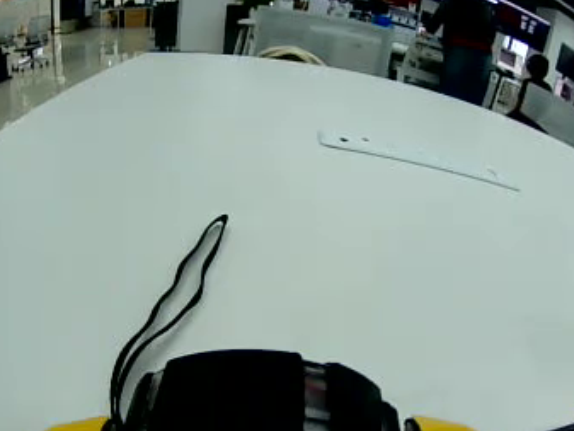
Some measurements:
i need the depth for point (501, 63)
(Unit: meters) 2.898 m
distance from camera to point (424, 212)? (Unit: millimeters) 322 mm
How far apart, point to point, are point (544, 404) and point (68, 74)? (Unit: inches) 187.7 in
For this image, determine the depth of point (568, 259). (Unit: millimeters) 307 mm
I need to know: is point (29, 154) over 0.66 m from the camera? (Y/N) N
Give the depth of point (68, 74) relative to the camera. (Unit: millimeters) 3552 mm
